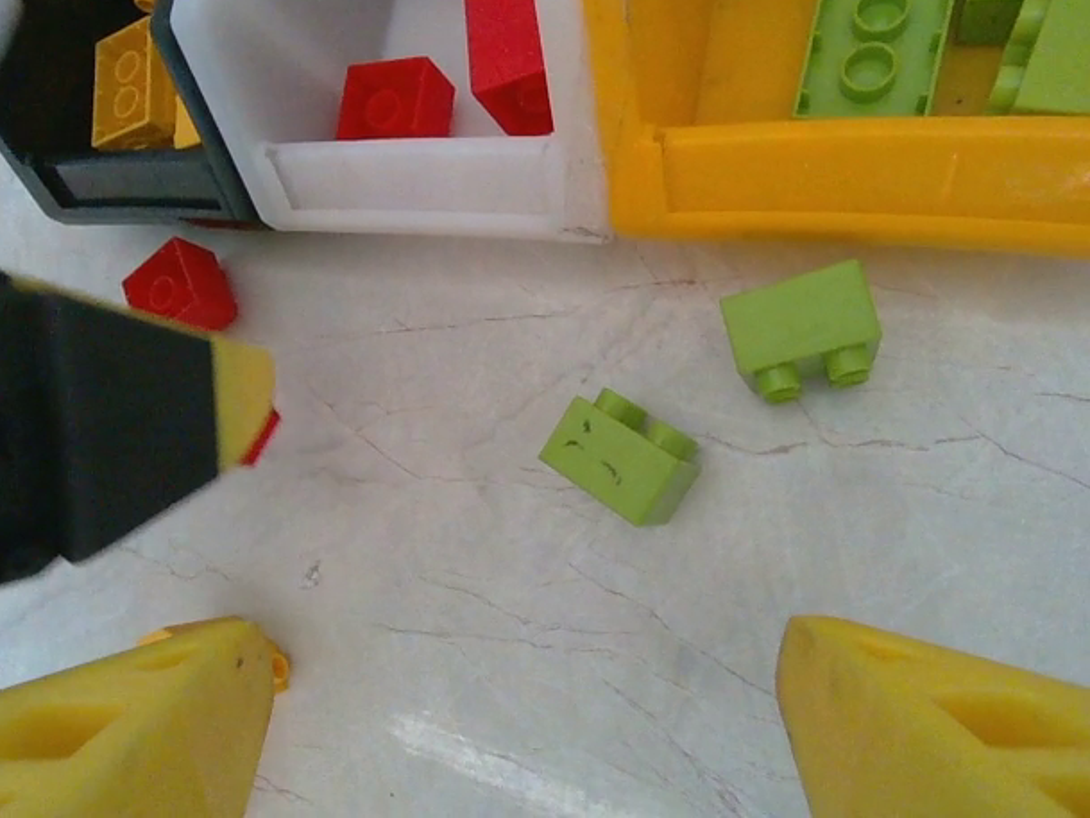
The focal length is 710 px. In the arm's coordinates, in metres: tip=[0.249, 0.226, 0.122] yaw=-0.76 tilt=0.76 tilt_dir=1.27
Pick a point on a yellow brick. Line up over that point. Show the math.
Yellow brick: at (135, 101)
Going straight down, the gripper lands at: (679, 595)
Offset right in the image ≈ -0.197 m
Offset up in the image ≈ 0.187 m
Image right, in the arm's axes = (cos(yaw), sin(yaw)) = (cos(-0.76), sin(-0.76)) = (0.725, -0.689)
Image up, in the arm's axes = (-sin(yaw), cos(yaw)) = (0.689, 0.725)
Move = offset right × image right + offset up × image up = -0.197 × (0.725, -0.689) + 0.187 × (0.689, 0.725) = (-0.014, 0.271) m
Goal = tip + move = (0.249, 0.226) + (-0.014, 0.271) = (0.235, 0.497) m
Length of the move = √((-0.014)² + 0.271²) = 0.271 m
Lined up before the move (within 0.02 m)? 0.271 ≥ 0.02, so no
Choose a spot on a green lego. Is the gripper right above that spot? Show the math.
Green lego: at (632, 464)
Going straight down, the gripper lands at: (679, 595)
Offset right in the image ≈ -0.004 m
Offset up in the image ≈ 0.033 m
Image right, in the arm's axes = (cos(yaw), sin(yaw)) = (cos(-0.76), sin(-0.76)) = (0.725, -0.689)
Image up, in the arm's axes = (-sin(yaw), cos(yaw)) = (0.689, 0.725)
Move = offset right × image right + offset up × image up = -0.004 × (0.725, -0.689) + 0.033 × (0.689, 0.725) = (0.020, 0.027) m
Goal = tip + move = (0.249, 0.226) + (0.020, 0.027) = (0.269, 0.253) m
Length of the move = √(0.020² + 0.027²) = 0.034 m
Lined up (within 0.02 m)? 0.034 ≥ 0.02, so no
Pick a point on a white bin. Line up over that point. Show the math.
White bin: at (271, 31)
Going straight down, the gripper lands at: (679, 595)
Offset right in the image ≈ -0.104 m
Offset up in the image ≈ 0.169 m
Image right, in the arm's axes = (cos(yaw), sin(yaw)) = (cos(-0.76), sin(-0.76)) = (0.725, -0.689)
Image up, in the arm's axes = (-sin(yaw), cos(yaw)) = (0.689, 0.725)
Move = offset right × image right + offset up × image up = -0.104 × (0.725, -0.689) + 0.169 × (0.689, 0.725) = (0.041, 0.194) m
Goal = tip + move = (0.249, 0.226) + (0.041, 0.194) = (0.290, 0.420) m
Length of the move = √(0.041² + 0.194²) = 0.198 m
Lined up before the move (within 0.02 m)? 0.198 ≥ 0.02, so no
